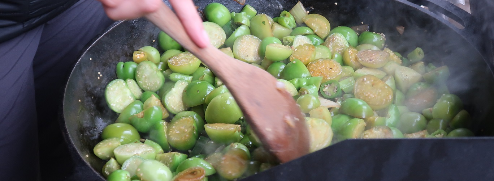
Camera-to-green tomato near column 196, row 163 range?

That's 47.8 cm.

